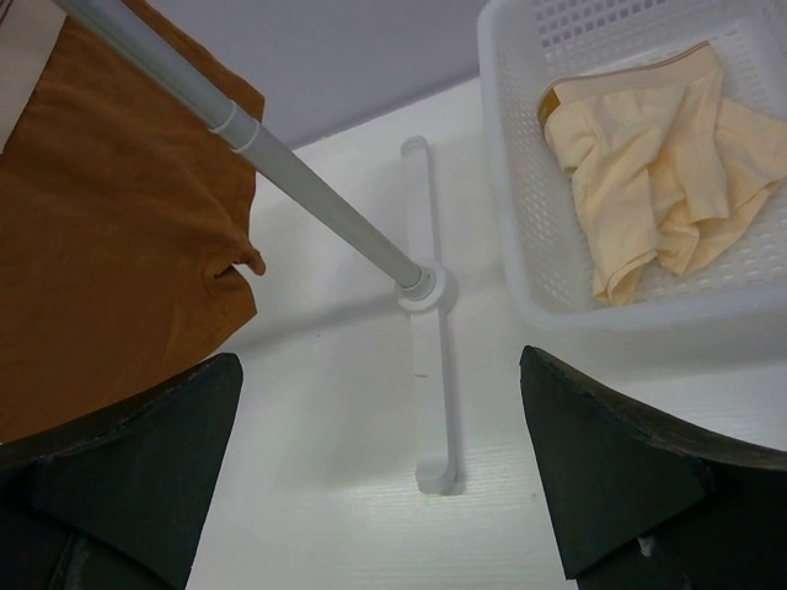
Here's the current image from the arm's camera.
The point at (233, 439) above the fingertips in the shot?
No.
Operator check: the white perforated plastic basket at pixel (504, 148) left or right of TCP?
The white perforated plastic basket at pixel (504, 148)? right.
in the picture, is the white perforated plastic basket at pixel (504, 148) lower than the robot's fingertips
No.
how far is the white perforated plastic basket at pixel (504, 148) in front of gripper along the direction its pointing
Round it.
I'd say 0.26 metres.
